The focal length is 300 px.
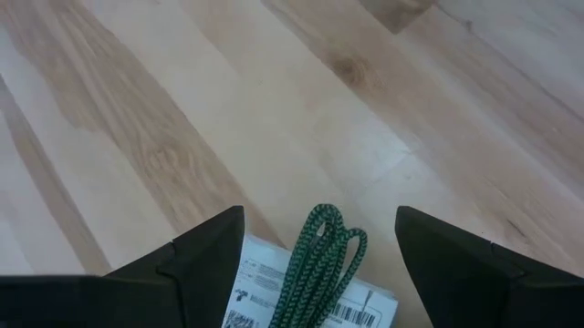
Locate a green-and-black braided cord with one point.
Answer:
(321, 262)

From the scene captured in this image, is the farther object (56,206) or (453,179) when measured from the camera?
(56,206)

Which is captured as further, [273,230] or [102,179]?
[102,179]

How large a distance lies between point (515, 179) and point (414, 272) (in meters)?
0.10

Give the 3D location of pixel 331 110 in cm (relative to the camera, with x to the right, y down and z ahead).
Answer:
(2.3, -3.3, 17.6)

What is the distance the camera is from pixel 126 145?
0.624 feet

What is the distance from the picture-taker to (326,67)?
0.18 m

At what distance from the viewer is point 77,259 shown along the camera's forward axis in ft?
0.58

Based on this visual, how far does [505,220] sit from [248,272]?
0.436 ft

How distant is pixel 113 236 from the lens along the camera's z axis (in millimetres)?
178

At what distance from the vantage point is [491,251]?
0.231ft

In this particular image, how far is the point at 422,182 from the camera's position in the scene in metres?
0.16

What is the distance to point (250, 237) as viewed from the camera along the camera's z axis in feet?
0.51

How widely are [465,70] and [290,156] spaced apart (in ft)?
0.37

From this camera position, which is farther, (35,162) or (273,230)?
(35,162)

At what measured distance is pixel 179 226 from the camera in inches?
6.83

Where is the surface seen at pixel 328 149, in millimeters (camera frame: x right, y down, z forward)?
(20, -9, 171)

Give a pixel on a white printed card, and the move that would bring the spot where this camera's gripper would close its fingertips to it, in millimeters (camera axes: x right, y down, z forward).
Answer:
(260, 296), offset (-26, 44, 33)

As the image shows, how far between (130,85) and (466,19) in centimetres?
21.9
